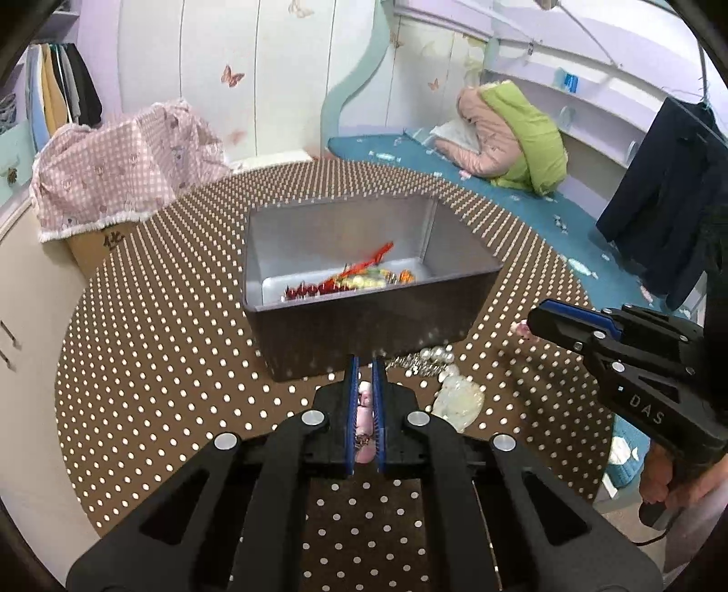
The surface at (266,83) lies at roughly 1076 mm from the camera.
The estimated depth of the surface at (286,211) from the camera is 180 mm.
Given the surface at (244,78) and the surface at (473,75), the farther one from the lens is the surface at (473,75).
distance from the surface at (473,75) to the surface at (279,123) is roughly 1375 mm
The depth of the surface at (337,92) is 1250 mm.
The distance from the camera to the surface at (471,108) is 1126 mm.
